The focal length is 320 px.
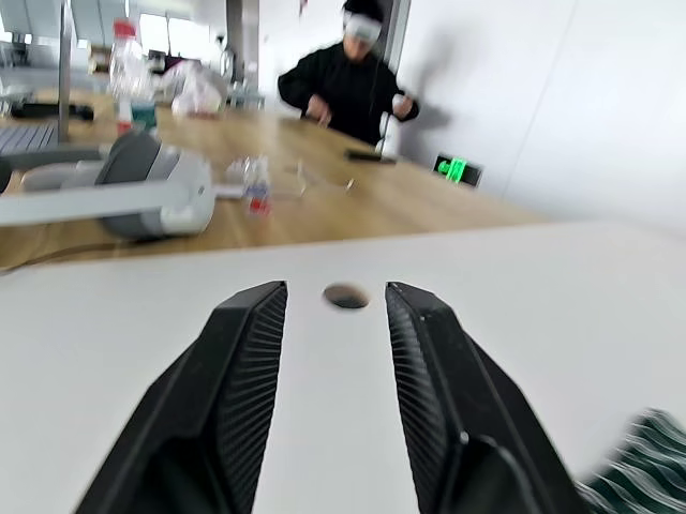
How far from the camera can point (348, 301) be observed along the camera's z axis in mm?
330

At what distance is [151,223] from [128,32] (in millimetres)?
368

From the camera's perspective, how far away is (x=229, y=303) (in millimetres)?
77

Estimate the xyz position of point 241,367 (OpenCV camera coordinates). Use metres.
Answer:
(-0.020, 0.018, 0.063)

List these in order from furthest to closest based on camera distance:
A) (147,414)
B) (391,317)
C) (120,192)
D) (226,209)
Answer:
(226,209)
(120,192)
(391,317)
(147,414)

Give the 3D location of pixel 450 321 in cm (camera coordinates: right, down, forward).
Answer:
(2.3, 1.0, 6.9)

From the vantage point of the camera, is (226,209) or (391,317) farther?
(226,209)

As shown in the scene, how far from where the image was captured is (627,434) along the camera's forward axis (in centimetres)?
22.4

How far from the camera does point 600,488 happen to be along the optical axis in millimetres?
186

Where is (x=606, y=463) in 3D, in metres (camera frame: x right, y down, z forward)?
(0.163, 0.118, 0.202)

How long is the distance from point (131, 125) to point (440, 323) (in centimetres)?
64.3

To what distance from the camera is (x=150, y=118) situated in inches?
21.38

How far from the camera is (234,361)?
6.2cm

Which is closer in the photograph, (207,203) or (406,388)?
(406,388)

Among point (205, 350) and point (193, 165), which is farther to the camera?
point (193, 165)

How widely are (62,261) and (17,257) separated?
4.3 cm

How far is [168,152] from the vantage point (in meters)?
0.375

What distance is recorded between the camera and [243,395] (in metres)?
0.064

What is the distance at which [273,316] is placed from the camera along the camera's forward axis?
0.274 feet

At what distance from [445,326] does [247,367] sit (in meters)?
0.042

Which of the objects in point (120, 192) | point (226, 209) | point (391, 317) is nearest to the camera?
point (391, 317)

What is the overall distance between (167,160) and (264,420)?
379 millimetres

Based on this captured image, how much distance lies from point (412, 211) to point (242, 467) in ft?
1.984
